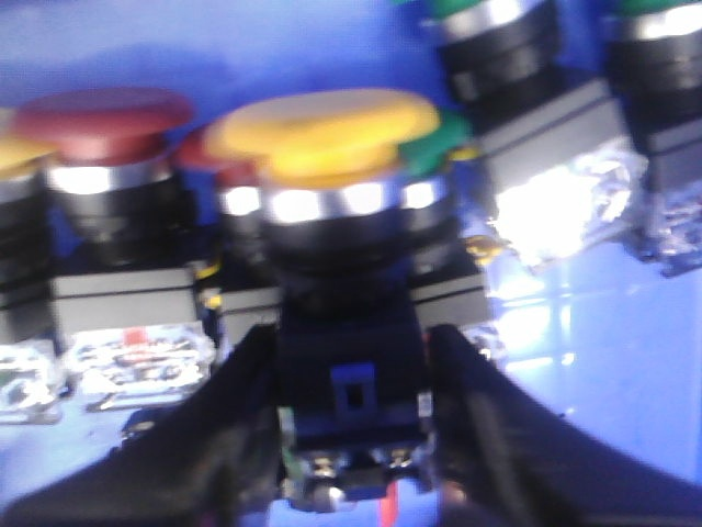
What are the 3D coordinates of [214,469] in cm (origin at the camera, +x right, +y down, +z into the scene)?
(-1.7, 2.9, 6.8)

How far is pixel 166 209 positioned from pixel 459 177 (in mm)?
79

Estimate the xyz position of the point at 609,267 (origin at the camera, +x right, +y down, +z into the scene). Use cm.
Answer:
(8.2, 0.9, 17.3)

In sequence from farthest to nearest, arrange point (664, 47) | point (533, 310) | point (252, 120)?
point (533, 310), point (664, 47), point (252, 120)

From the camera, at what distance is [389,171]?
93 millimetres

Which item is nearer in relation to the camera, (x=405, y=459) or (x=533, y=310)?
(x=405, y=459)

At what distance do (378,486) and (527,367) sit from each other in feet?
0.298

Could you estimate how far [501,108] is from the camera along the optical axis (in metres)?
0.126

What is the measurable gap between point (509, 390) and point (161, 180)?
8.6 centimetres

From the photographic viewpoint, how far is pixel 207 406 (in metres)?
0.084

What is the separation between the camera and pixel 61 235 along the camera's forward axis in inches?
5.69

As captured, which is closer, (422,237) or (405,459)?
(405,459)

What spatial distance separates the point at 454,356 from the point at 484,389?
12 millimetres

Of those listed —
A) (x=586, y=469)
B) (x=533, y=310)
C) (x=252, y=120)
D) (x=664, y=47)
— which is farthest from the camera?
(x=533, y=310)

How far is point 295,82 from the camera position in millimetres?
144

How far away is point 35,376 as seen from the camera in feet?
0.439

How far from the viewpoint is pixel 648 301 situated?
178 mm

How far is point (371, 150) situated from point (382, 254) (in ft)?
0.064

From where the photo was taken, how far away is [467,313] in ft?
0.449

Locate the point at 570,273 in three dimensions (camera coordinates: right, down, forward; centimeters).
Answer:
(7.0, 1.1, 17.3)

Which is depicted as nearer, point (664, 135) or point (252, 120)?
point (252, 120)

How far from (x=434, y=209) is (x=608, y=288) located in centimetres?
8.3

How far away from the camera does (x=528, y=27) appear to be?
0.382 ft
